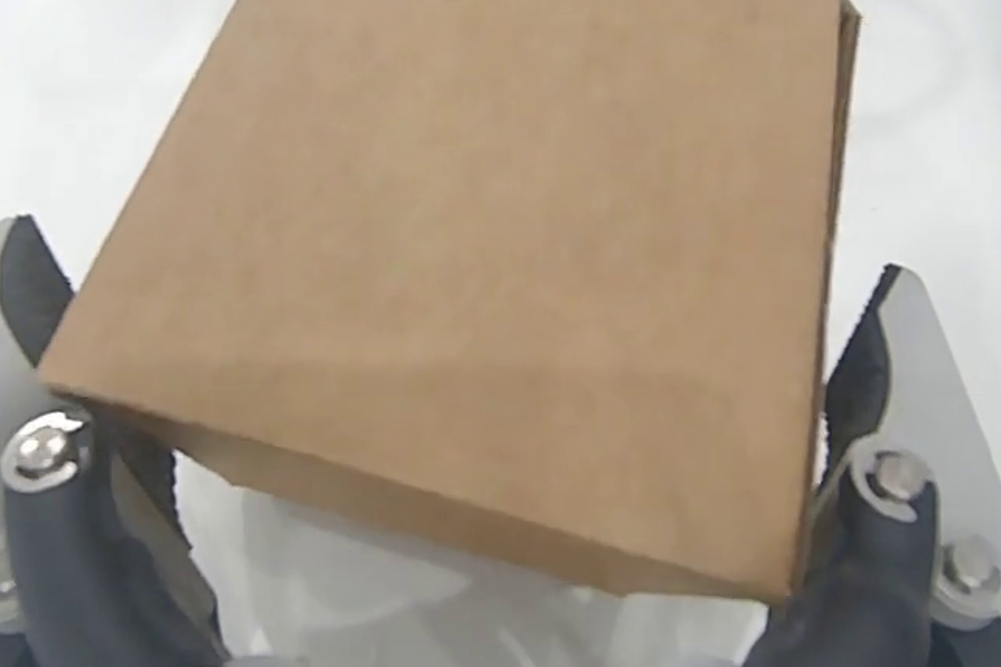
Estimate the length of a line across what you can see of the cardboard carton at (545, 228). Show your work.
Actual size: about 8.5 cm
Edge pixels: (136, 188), (827, 257)
Apparent size = sqrt((827 - 136)^2 + (257 - 188)^2) = 694 px
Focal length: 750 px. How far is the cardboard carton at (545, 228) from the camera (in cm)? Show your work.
Distance = focal length * actual size / apparent size = 750 * 8.5 / 694 = 9.2 cm
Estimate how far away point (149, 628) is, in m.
0.067
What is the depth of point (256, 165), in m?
0.091
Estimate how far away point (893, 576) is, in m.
0.072
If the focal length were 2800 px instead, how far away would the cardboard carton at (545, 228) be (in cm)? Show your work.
Distance = focal length * actual size / apparent size = 2800 * 8.5 / 694 = 34.3 cm
